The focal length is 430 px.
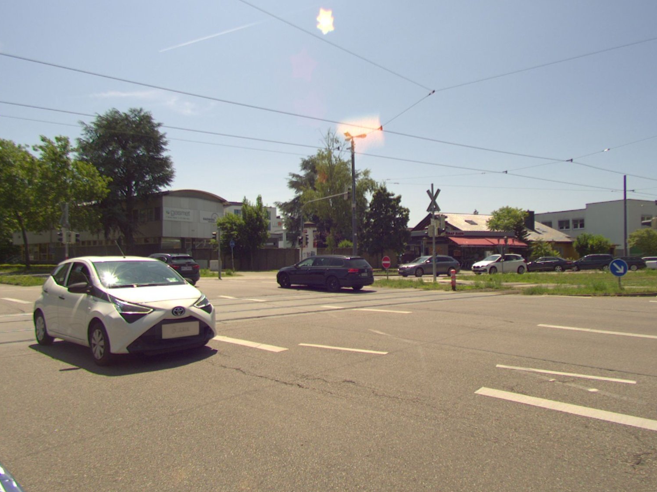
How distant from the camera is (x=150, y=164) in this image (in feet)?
164

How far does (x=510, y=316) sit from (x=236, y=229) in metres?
37.8

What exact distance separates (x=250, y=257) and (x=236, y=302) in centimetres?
3205

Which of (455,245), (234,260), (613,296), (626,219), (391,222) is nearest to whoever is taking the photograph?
(613,296)

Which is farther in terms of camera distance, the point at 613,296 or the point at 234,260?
the point at 234,260

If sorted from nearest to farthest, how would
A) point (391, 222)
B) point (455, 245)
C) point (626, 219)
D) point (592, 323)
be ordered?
point (592, 323) < point (391, 222) < point (455, 245) < point (626, 219)

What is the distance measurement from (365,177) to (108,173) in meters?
27.2

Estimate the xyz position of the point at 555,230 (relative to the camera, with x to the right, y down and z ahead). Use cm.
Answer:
(3779, -242, 7220)

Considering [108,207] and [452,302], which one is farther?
[108,207]

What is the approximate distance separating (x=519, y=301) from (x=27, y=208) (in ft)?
163

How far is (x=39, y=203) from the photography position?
40.9 metres

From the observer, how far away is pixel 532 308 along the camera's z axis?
10.9 meters

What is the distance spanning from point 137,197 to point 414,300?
4131 cm

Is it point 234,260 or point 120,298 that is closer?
point 120,298

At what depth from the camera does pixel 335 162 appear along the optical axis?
41.7m

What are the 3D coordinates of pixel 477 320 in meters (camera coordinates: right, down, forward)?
(3.05, 1.49, 8.91)

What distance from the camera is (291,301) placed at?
573 inches

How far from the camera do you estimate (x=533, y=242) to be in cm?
5025

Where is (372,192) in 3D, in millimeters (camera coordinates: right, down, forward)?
(4484, -5265, 43807)

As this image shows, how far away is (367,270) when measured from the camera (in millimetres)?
16882

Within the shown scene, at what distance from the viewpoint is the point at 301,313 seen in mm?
11123

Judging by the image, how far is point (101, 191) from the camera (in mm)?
41850

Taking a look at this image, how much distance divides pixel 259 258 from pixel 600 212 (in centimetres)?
5193
